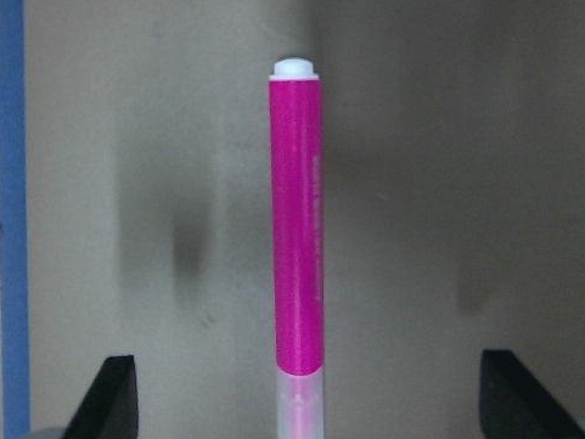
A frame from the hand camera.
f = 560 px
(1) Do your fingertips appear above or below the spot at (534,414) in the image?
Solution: Above
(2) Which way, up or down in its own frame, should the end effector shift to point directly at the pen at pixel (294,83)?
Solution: Up
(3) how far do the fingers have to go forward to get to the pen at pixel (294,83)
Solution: Around 0.7 in
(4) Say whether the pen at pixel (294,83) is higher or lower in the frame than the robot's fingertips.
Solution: Higher
